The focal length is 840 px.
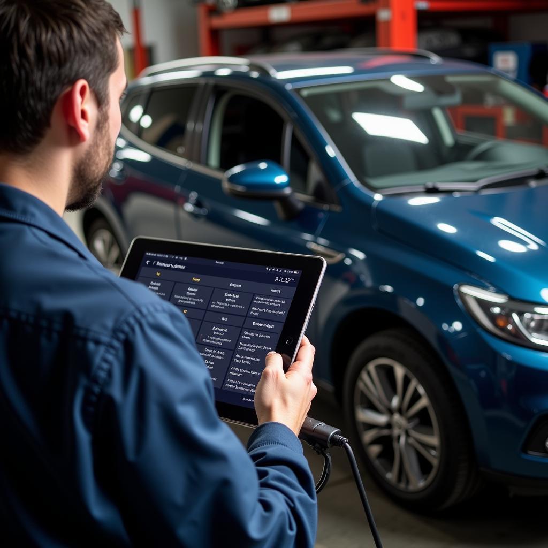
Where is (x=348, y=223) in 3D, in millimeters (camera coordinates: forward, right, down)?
(2805, 248, -166)

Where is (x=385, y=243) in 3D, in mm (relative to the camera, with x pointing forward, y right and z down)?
(2656, 351, -97)

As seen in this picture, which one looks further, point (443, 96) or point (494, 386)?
point (443, 96)

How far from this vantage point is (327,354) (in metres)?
2.90

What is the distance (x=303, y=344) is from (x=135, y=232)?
9.11ft

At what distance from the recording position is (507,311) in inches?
91.0

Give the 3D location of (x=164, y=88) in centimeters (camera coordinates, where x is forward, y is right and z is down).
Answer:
(413, -54, -91)

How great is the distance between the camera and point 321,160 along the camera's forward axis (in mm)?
2971

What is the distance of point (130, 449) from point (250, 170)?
208 cm

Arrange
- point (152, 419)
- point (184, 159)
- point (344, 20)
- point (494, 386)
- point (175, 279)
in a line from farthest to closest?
1. point (344, 20)
2. point (184, 159)
3. point (494, 386)
4. point (175, 279)
5. point (152, 419)

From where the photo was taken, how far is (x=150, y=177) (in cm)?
384

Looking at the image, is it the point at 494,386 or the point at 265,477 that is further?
the point at 494,386

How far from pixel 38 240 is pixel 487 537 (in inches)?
81.2

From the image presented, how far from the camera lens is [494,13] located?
7016 mm

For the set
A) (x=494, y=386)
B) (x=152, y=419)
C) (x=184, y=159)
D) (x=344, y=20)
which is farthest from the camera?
(x=344, y=20)

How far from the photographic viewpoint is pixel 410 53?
12.9 ft

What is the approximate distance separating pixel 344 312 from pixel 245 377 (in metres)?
1.44

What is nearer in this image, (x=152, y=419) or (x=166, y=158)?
(x=152, y=419)

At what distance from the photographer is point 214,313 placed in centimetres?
145

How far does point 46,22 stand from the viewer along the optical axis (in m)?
0.95

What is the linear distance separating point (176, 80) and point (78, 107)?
3.15 meters

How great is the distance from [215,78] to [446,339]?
181cm

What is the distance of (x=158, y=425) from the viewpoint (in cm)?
88
